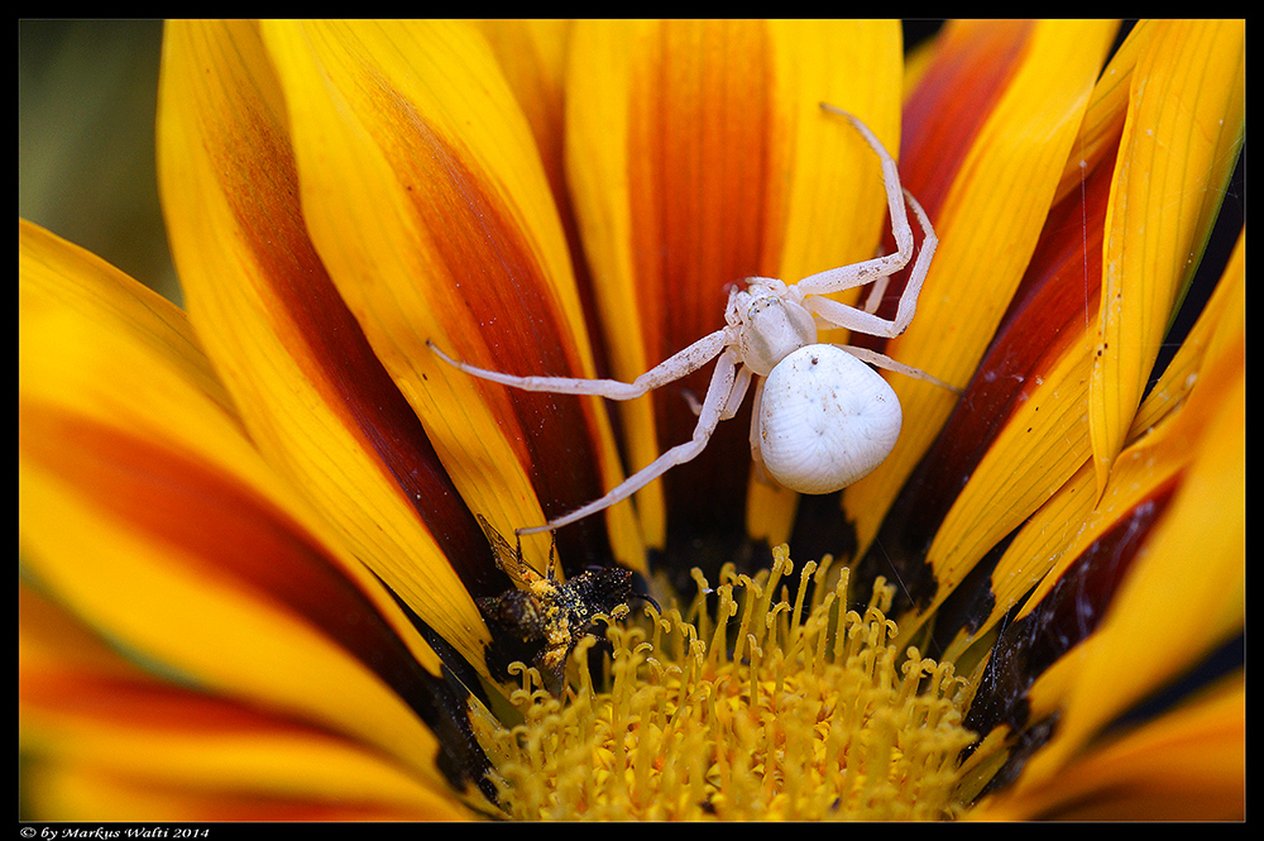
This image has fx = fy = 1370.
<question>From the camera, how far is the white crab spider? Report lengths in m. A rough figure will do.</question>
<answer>0.06 meters.</answer>
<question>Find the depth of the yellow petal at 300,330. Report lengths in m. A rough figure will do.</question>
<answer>0.05 meters.</answer>
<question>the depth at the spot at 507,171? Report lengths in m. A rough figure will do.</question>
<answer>0.06 meters.</answer>
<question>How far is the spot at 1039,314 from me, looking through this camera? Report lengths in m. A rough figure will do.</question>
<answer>0.06 meters.</answer>
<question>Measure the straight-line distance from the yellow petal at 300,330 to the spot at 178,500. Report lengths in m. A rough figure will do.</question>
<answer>0.01 meters.</answer>
